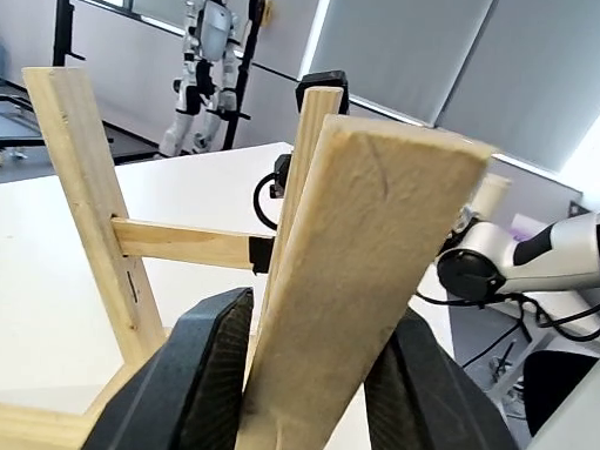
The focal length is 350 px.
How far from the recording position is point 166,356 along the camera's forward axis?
6.2cm

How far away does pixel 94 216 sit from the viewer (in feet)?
0.703

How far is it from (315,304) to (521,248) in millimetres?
419

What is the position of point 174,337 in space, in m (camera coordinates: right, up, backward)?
(-0.024, -0.022, -0.067)

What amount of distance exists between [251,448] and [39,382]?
278 mm

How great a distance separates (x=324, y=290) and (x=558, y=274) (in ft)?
1.362

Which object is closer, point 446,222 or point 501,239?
point 446,222

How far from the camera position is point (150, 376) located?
0.058 m

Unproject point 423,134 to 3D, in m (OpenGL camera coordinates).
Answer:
(0.020, 0.014, -0.059)

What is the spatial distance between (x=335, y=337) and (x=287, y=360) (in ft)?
0.038

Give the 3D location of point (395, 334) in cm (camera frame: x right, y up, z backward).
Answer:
(1.9, -2.2, -7.0)

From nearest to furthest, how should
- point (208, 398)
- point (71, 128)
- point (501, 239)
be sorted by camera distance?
point (208, 398), point (71, 128), point (501, 239)

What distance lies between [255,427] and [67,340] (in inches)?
12.34

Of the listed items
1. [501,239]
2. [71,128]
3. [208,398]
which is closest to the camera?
[208,398]

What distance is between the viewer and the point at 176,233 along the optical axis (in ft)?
0.712

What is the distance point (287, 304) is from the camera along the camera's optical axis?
0.220 feet

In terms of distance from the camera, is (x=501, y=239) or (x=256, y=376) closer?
(x=256, y=376)

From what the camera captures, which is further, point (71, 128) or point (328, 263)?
point (71, 128)

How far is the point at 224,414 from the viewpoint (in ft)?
0.222

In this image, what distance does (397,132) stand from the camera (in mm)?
58

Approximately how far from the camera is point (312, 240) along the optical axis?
0.063 m

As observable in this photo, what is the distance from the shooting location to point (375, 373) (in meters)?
0.074

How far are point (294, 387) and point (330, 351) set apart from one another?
0.042ft
